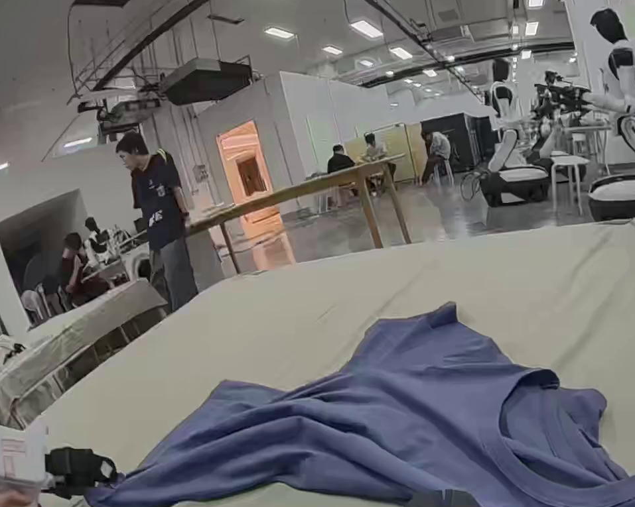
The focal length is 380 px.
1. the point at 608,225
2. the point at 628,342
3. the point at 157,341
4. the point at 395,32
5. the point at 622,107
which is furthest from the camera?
the point at 395,32

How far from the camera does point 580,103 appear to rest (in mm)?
1784

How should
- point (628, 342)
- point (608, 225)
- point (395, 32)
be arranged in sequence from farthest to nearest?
point (395, 32) > point (608, 225) > point (628, 342)

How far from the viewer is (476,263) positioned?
0.812 meters

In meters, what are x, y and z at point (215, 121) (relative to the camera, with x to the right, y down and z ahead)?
(-2.392, -2.937, 8.199)

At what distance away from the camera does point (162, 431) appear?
0.568 metres

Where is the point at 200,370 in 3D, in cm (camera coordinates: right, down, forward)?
(-25.8, 22.9, 76.6)

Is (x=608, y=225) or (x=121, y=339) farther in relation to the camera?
(x=121, y=339)

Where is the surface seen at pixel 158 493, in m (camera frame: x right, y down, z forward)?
(-0.224, 0.274, 0.392)

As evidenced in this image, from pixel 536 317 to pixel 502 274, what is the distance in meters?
0.228

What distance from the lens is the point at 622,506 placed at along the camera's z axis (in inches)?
6.02

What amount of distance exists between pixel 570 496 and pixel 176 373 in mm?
800

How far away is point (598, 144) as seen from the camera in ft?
10.340

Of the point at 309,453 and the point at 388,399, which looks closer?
the point at 309,453

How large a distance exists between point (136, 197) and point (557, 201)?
362.7 centimetres

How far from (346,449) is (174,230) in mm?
2463

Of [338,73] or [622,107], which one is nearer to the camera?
[622,107]

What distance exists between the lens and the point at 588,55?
4.116m

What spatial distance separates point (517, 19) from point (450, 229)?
22.849 feet

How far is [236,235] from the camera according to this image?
785.2cm

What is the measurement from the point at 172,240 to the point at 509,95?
317.2 centimetres

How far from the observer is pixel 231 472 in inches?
14.98

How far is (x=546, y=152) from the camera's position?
163.60 inches
